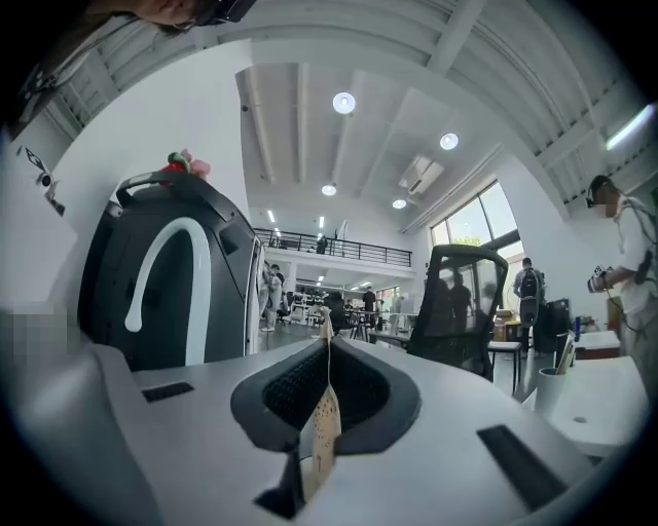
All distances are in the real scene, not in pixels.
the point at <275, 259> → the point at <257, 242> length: 20.2 feet
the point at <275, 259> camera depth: 21.1 feet
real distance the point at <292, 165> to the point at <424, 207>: 19.1 feet
